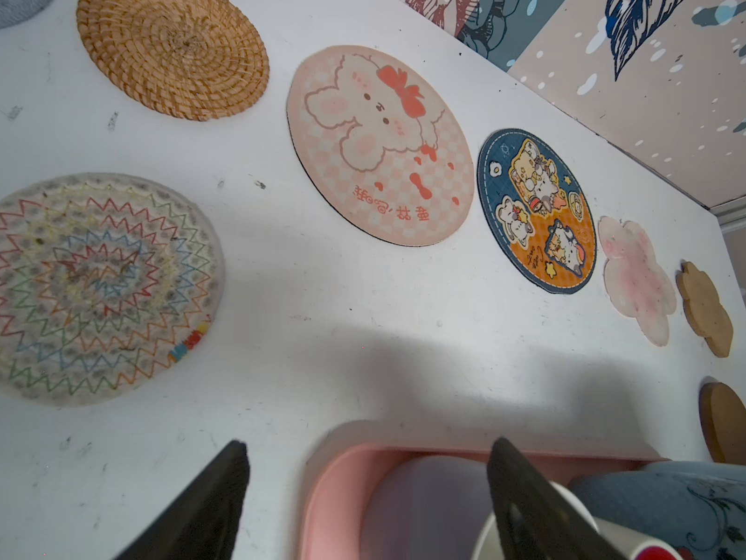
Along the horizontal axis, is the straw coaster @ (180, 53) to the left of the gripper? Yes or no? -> Yes
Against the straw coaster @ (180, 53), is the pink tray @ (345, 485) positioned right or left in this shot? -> Right
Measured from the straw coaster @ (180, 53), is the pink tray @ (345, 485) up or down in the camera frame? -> Down
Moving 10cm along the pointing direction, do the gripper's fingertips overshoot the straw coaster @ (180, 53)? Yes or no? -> No
